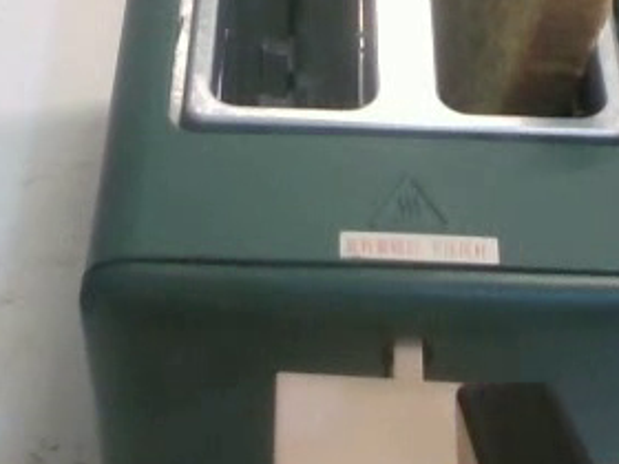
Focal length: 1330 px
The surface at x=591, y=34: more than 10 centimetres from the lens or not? yes
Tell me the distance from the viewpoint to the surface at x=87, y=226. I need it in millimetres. 465 millimetres
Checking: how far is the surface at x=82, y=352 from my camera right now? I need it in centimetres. 42.9 centimetres
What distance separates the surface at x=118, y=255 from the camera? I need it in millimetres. 247 millimetres
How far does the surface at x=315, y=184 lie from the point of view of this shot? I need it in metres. 0.256 metres
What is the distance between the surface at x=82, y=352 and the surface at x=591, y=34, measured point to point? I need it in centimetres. 21.4 centimetres
